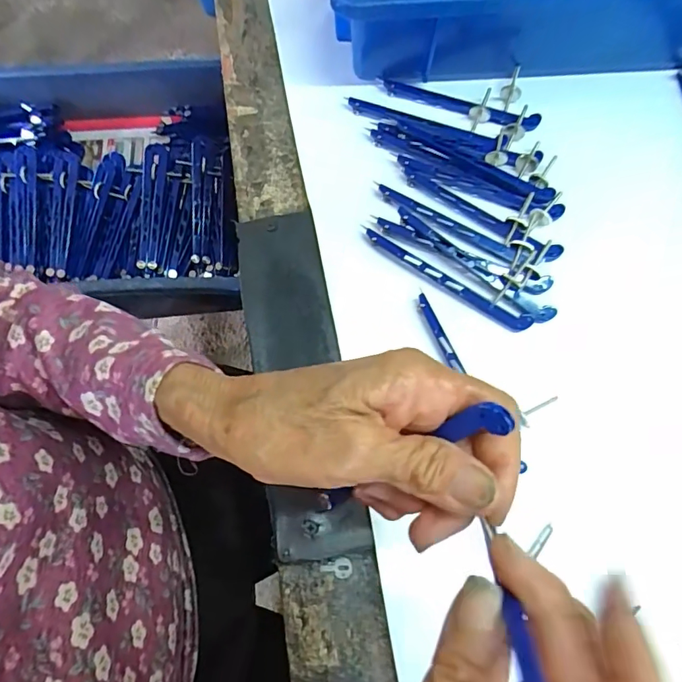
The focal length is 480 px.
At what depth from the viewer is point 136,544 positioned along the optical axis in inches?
10.67

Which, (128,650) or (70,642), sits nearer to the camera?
(70,642)

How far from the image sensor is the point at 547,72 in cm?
37.8

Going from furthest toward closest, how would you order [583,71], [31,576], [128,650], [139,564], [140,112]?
1. [140,112]
2. [583,71]
3. [139,564]
4. [128,650]
5. [31,576]

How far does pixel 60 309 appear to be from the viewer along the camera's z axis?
231mm

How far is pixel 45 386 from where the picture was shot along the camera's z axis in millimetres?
236

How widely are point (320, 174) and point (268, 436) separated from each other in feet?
1.029

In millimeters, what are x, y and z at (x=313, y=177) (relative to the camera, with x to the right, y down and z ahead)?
(-24, -145, 425)

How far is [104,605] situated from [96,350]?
0.429 ft

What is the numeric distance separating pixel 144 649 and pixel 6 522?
103 millimetres

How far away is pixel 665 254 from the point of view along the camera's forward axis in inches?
13.72

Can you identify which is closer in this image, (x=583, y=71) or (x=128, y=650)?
(x=128, y=650)

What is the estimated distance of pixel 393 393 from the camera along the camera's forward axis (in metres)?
0.162

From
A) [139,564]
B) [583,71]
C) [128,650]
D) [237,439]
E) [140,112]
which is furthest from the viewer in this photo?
[140,112]

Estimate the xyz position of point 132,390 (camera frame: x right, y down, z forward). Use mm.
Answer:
(-84, 20, 194)

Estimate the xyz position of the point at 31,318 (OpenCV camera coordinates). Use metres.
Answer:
(-0.141, -0.010, 0.221)

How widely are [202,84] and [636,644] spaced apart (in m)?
0.597

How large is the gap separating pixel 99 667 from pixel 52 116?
0.597 metres

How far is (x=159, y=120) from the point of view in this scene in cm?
59.6

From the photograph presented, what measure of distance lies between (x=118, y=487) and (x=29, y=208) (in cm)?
34.0

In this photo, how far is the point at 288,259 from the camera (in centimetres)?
31.7

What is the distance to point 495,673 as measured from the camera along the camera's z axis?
13.0 centimetres

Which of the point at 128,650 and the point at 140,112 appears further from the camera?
the point at 140,112
